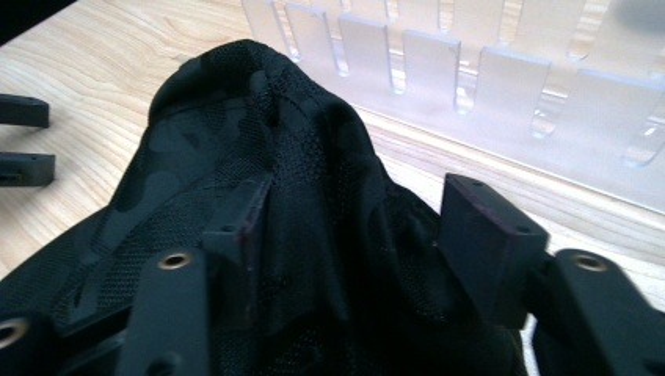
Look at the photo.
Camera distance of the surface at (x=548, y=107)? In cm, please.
15.2cm
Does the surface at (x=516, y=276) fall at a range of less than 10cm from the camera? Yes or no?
Yes
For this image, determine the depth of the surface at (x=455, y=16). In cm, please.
21.1cm
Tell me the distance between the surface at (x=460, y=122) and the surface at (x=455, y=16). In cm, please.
7.4cm
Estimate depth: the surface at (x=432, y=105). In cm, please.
19.2cm
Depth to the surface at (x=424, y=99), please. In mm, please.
191mm
